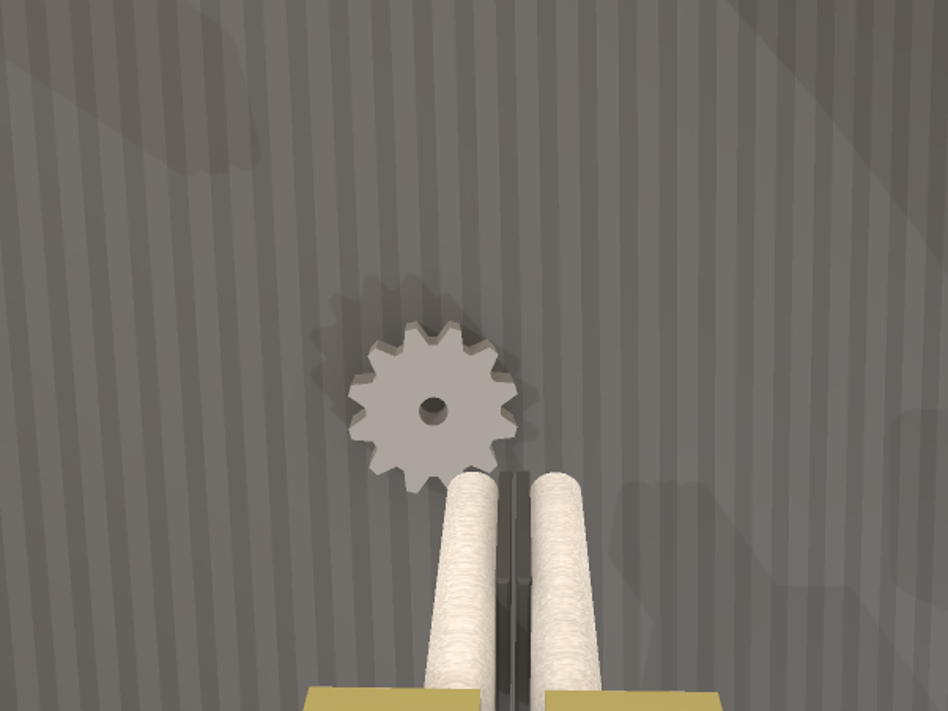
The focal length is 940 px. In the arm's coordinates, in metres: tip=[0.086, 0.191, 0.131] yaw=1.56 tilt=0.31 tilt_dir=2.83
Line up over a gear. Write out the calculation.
Gear: pixel (424, 430)
Where the gripper would land: (487, 430)
Offset right in the image ~ -0.014 m
Offset up in the image ~ 0.001 m
Image right, in the arm's axes = (cos(yaw), sin(yaw)) = (cos(1.56), sin(1.56)) = (0.011, 1.000)
Image up, in the arm's axes = (-sin(yaw), cos(yaw)) = (-1.000, 0.011)
Move = offset right * image right + offset up * image up = -0.014 * (0.011, 1.000) + 0.001 * (-1.000, 0.011) = (-0.001, -0.014) m
Goal = tip + move = (0.086, 0.191) + (-0.001, -0.014) = (0.085, 0.177) m
Length of the move = sqrt((-0.001)**2 + (-0.014)**2) = 0.014 m
Lined up before moving (within 0.02 m)? 0.014 < 0.02, so yes
